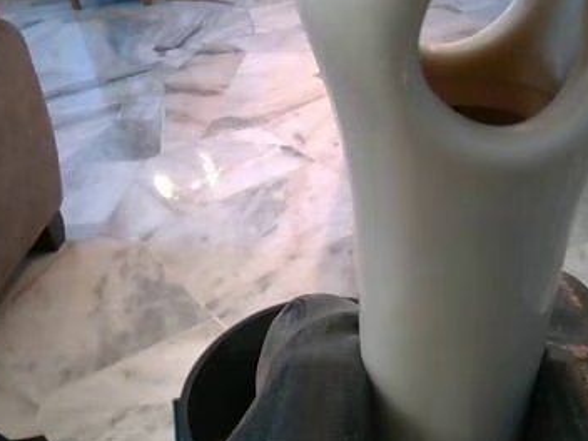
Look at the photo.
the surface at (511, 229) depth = 5.9cm
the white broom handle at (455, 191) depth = 5.8cm
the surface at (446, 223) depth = 6.0cm
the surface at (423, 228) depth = 6.1cm
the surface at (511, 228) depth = 5.9cm
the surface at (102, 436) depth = 109.3cm
